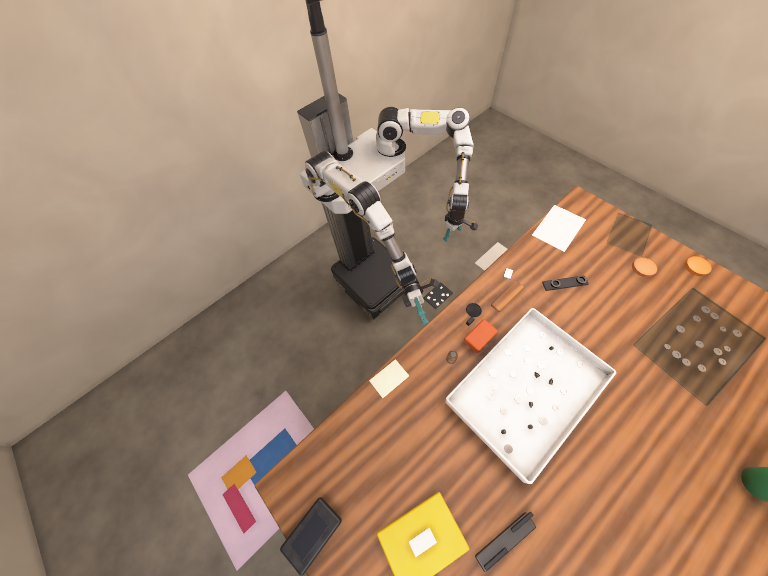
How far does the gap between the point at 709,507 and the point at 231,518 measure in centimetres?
210.4

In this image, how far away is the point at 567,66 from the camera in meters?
2.574

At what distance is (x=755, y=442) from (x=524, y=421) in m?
0.790

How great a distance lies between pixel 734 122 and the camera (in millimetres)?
2069

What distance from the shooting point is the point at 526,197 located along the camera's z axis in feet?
8.912

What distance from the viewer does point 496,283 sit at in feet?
4.858

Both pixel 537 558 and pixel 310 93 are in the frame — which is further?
pixel 310 93

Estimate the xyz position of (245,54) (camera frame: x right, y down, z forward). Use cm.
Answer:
(-65.8, -110.9, 151.0)

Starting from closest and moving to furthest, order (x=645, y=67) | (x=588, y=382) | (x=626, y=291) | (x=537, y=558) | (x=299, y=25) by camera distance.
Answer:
(x=537, y=558), (x=588, y=382), (x=626, y=291), (x=299, y=25), (x=645, y=67)

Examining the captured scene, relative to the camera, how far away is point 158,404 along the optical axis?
207.0cm

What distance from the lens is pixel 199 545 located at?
1.703 meters

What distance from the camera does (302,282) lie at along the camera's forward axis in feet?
8.023

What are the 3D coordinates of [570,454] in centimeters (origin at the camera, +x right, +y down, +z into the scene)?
(66.8, 59.6, 113.8)

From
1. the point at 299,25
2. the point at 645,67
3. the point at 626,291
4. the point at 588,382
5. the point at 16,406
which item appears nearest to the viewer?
the point at 588,382

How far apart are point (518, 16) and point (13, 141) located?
332.5 cm

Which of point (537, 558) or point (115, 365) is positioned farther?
point (115, 365)

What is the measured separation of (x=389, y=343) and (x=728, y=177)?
2.682 meters

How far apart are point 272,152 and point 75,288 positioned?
4.188 ft

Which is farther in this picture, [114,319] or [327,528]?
[114,319]

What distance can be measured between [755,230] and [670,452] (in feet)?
7.634

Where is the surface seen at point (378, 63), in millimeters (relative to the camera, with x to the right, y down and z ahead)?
(-35, -1447, 2049)

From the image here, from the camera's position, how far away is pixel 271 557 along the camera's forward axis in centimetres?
166.1

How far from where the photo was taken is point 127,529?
1.756 m
